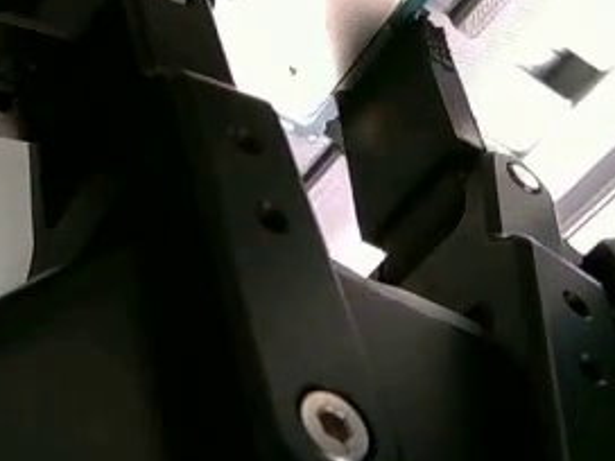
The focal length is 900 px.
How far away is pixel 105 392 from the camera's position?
7.2cm

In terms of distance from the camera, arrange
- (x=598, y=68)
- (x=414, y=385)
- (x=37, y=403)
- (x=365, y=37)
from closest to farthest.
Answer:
(x=37, y=403) → (x=414, y=385) → (x=365, y=37) → (x=598, y=68)

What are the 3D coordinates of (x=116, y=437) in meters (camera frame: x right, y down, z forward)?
(-0.015, 0.016, 0.069)

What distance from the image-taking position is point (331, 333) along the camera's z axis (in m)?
0.08

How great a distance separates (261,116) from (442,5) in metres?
0.06

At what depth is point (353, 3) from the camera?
5.65 inches

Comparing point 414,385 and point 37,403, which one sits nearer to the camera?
point 37,403

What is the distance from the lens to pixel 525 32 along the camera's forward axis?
0.559 ft

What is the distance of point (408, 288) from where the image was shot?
126 mm

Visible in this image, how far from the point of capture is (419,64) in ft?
0.47

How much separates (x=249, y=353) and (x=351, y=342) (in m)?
0.01

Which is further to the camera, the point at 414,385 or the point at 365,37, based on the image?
the point at 365,37

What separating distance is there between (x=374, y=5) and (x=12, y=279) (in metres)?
0.10

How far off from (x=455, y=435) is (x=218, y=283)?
0.03 metres

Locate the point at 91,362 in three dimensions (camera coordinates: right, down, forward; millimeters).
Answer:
(-18, 11, 73)

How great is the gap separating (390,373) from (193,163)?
1.09 inches

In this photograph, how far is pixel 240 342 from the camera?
0.07 meters

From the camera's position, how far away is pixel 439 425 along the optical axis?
87 millimetres

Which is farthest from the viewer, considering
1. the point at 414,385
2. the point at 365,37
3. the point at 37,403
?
the point at 365,37

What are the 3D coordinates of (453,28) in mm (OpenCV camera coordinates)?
(27, -37, 165)

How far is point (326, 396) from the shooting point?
0.07 m

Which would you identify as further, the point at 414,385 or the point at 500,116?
the point at 500,116

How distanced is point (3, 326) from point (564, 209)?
154mm
